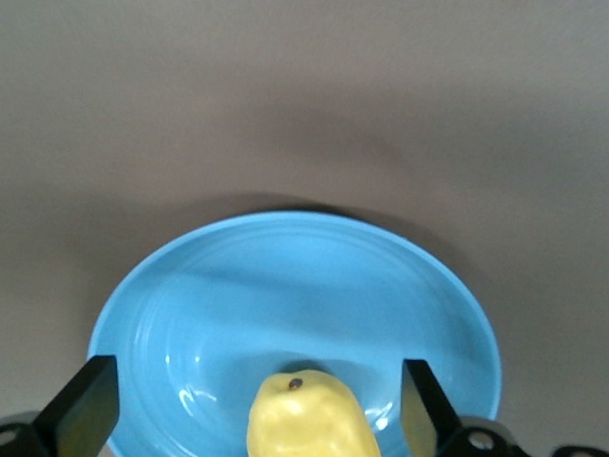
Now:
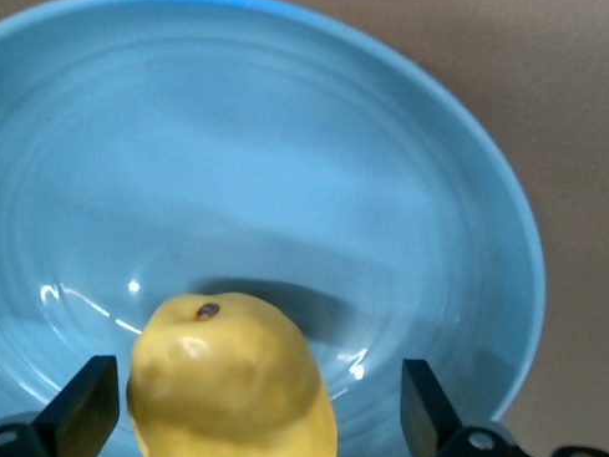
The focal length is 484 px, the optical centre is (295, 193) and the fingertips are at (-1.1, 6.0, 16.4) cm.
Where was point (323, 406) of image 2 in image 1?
[371, 438]
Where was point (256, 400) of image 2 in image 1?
[333, 437]
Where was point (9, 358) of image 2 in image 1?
[162, 440]
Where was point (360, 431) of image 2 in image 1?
out of view
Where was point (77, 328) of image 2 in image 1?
[204, 413]
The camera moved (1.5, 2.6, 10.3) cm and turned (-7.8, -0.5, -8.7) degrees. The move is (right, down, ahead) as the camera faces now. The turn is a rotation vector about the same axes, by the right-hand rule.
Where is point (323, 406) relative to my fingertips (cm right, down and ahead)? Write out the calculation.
Same point in image 1: (371, 438)
Lens distortion: small
Corrected for the turn = (371, 438) rotated by (7.8, 0.5, 8.7) degrees = (340, 369)
Shift in y = 369 - 406 = -37 px
Pixels from centre = 369 - 193 = 176 px
Depth = (focal length * move down - pixels from centre * move ahead) / shift = (484 * 2.6 - 176 * 10.3) / (-37) = (1258.4 - 1812.8) / (-37) = -554.4 / (-37) = 15.0 cm
Right of the camera = (x - centre x) * depth / focal length = (323 - 295) * 15.0 / 484 = 0.9 cm
Down from the camera = (y - centre y) * depth / focal length = (406 - 193) * 15.0 / 484 = 6.6 cm
Offset = (right, down, depth) - fingertips = (0.9, 6.6, 15.0) - (-1.1, 6.0, 16.4) = (2.0, 0.6, -1.4) cm
Between the fingers? yes
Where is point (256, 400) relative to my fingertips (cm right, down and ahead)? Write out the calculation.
Same point in image 1: (333, 437)
Lens distortion: small
Corrected for the turn = (333, 437) rotated by (7.8, 0.5, 8.7) degrees = (305, 363)
Shift in x = 305 - 256 = 49 px
Pixels from centre = 305 - 295 = 10 px
Depth = (focal length * move right - pixels from centre * move ahead) / shift = (484 * 1.5 - 10 * 10.3) / 49 = (726 - 103) / 49 = 623 / 49 = 12.7 cm
Right of the camera = (x - centre x) * depth / focal length = (256 - 295) * 12.7 / 484 = -1.0 cm
Down from the camera = (y - centre y) * depth / focal length = (400 - 193) * 12.7 / 484 = 5.4 cm
Offset = (right, down, depth) - fingertips = (-1.0, 5.4, 12.7) - (-1.1, 6.0, 16.4) = (0.1, -0.6, -3.7) cm
Between the fingers? maybe
